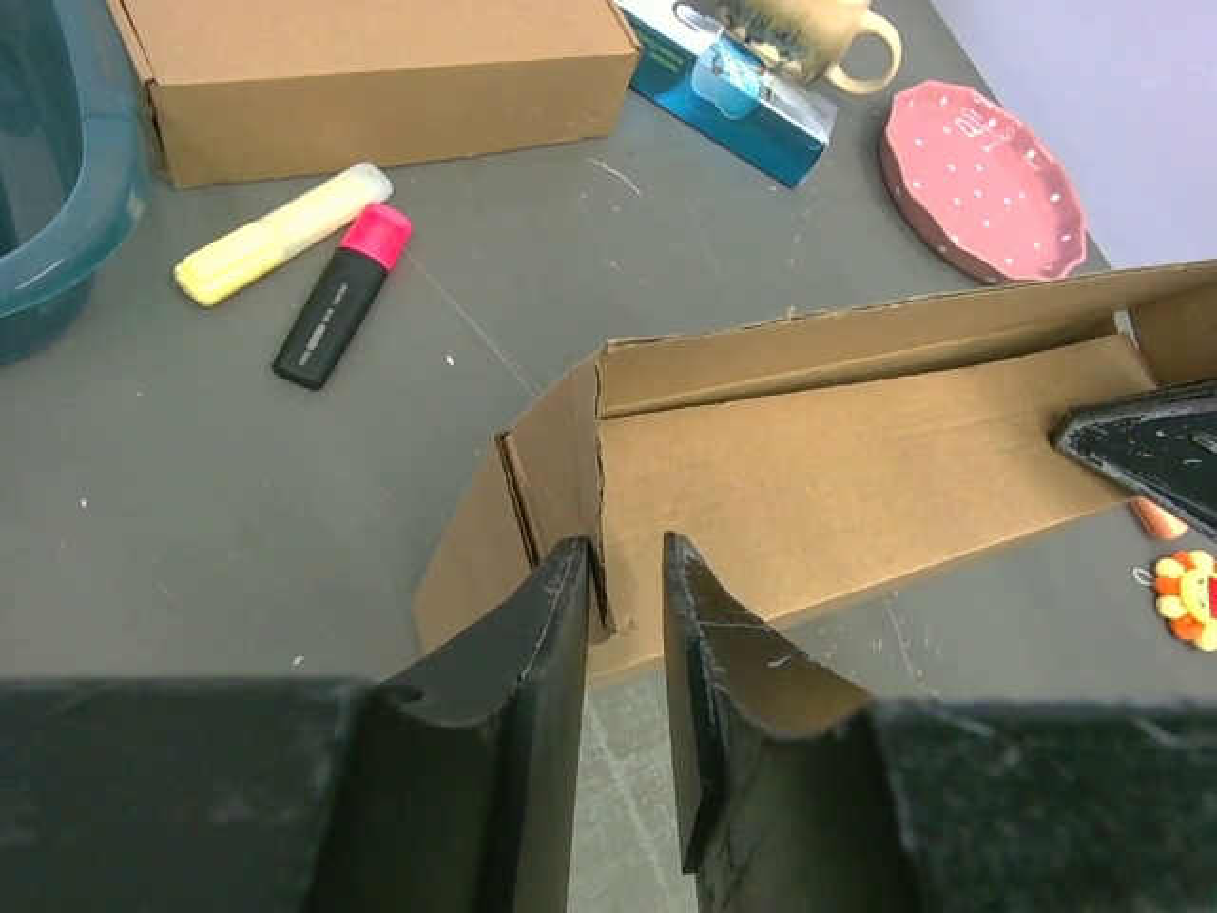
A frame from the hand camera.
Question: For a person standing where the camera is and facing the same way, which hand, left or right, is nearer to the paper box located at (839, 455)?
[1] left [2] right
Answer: 2

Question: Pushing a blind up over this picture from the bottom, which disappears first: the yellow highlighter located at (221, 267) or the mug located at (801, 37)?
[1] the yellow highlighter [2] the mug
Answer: 1

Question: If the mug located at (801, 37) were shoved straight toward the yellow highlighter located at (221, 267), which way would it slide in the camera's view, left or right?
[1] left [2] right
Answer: 1

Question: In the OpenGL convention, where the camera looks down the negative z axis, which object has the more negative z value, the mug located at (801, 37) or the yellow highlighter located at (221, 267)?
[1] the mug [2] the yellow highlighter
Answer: 1

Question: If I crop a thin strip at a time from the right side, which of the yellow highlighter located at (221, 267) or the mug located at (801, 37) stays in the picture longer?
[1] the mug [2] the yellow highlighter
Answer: 2

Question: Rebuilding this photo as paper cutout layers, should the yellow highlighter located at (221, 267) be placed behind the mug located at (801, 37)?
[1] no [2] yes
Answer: 1

